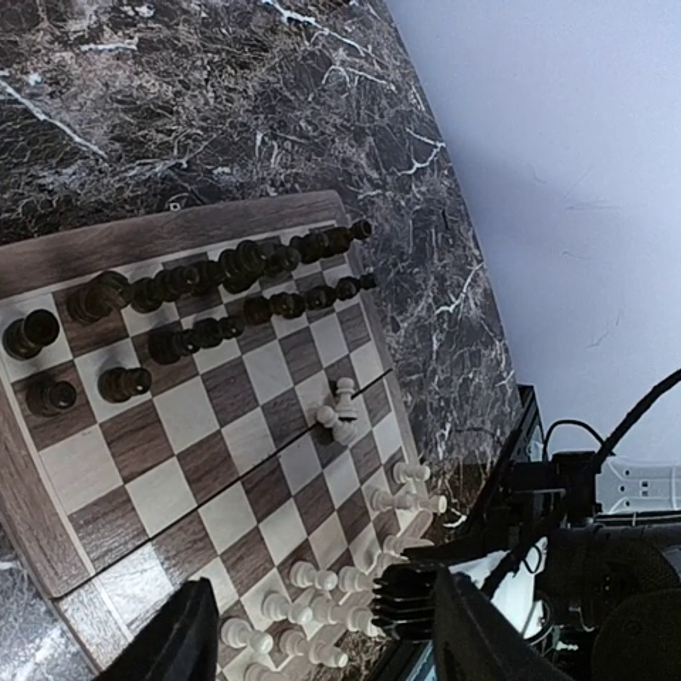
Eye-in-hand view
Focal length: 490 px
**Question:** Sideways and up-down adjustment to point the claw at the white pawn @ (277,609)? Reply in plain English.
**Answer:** 0.023 m to the left and 0.146 m down, roughly.

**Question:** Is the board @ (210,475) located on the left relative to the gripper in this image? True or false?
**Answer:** True

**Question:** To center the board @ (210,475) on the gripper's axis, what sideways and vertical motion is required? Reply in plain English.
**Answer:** To center the board @ (210,475) on the tool axis, the gripper moves 0.055 m to the left and 0.069 m down.

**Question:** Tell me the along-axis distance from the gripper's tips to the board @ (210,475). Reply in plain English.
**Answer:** Close to 0.125 m.

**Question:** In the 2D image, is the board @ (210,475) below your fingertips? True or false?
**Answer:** False.

